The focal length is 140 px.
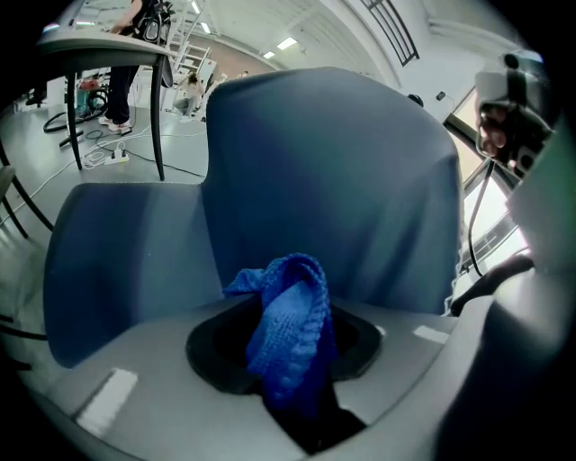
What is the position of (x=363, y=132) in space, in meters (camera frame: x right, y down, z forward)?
(0.089, -0.110, 0.122)

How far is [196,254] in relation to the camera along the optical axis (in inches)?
9.62

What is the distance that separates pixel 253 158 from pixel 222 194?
10.2 cm

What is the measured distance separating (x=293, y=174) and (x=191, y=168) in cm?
107.6

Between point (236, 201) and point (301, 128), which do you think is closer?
point (301, 128)

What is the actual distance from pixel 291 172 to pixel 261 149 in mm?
72

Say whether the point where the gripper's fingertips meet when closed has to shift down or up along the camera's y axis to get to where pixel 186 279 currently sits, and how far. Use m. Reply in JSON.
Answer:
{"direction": "down", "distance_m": 0.040}

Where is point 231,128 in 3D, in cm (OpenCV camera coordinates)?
(-10.3, -19.5, 21.6)

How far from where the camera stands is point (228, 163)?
0.786ft

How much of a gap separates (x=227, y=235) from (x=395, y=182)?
0.269m

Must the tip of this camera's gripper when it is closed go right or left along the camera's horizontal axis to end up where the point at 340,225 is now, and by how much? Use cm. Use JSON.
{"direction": "right", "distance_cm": 5.3}

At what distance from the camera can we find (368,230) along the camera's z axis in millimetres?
127

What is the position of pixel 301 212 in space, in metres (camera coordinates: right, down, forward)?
(0.021, -0.020, 0.167)

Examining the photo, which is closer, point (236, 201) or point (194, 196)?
point (236, 201)

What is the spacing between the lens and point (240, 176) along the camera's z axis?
8.74 inches

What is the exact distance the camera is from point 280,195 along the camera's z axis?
182 millimetres

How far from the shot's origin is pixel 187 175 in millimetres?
810

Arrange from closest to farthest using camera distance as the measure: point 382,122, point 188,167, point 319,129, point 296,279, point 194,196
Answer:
point 296,279, point 382,122, point 319,129, point 194,196, point 188,167

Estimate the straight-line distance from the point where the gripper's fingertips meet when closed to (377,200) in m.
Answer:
0.120

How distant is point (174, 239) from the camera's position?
0.761ft

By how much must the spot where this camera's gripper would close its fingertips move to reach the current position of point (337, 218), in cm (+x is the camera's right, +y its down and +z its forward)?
(5.0, -6.5, 3.5)

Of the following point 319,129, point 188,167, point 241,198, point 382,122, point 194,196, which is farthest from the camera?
point 188,167

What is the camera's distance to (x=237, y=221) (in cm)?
23.2

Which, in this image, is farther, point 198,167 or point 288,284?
point 198,167

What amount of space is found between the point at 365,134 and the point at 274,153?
124 mm

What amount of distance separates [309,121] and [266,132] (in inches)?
2.75

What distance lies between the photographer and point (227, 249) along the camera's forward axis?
0.249 m
